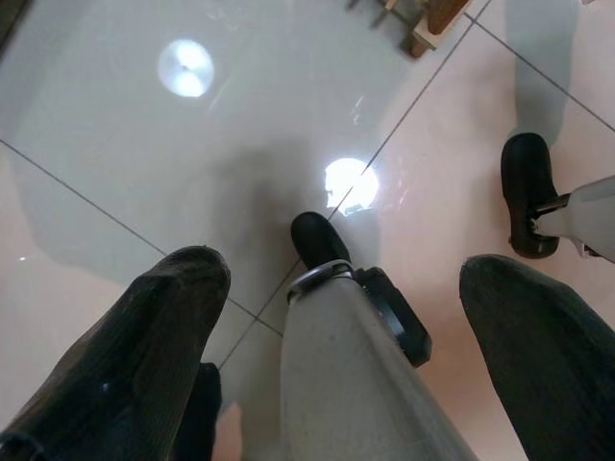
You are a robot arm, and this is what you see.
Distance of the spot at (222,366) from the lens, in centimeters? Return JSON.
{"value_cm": 68.2}
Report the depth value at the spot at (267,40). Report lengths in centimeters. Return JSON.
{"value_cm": 58.7}
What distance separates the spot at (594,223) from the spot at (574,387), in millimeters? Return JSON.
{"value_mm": 449}
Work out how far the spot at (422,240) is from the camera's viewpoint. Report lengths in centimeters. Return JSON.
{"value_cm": 64.2}
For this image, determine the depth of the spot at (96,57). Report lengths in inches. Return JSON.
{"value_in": 23.3}
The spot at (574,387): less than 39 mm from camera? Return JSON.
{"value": false}
